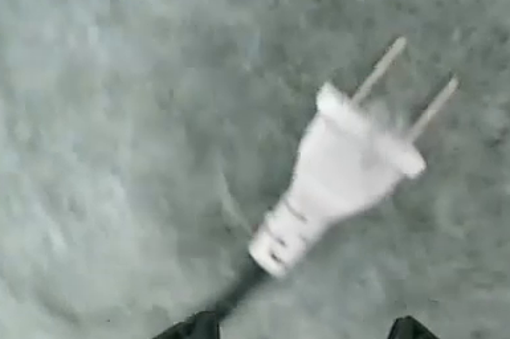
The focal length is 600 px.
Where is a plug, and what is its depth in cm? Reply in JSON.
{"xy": [354, 160], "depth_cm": 12.2}
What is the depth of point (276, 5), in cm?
12.1
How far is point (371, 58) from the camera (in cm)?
12.1
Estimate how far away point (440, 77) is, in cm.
12.0
